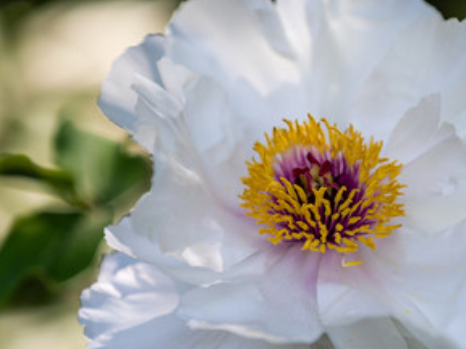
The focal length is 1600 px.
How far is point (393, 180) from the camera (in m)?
0.488
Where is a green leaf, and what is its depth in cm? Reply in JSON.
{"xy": [20, 170], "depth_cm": 56.2}
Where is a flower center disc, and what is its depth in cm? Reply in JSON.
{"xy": [321, 188], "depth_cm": 49.3}
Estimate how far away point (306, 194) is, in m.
0.495
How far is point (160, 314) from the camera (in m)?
0.472
